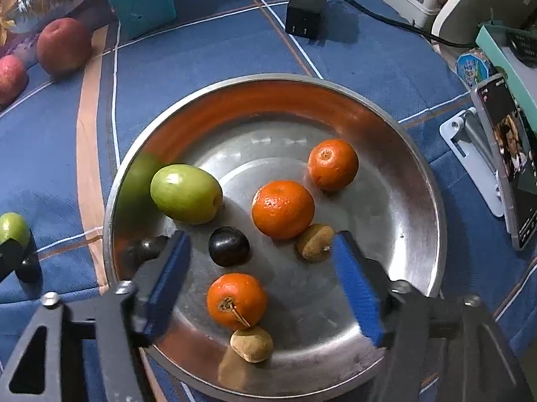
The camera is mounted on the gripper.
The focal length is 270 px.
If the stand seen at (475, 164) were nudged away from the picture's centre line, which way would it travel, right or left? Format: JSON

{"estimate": "right"}

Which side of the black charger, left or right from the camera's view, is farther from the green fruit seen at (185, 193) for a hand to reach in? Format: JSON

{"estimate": "right"}

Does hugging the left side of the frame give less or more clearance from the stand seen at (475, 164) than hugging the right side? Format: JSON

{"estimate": "more"}

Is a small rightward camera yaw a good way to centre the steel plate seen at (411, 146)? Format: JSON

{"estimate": "yes"}

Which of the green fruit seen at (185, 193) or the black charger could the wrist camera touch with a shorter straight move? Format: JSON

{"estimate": "the green fruit"}

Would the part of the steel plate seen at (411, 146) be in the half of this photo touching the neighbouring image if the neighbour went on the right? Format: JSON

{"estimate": "yes"}

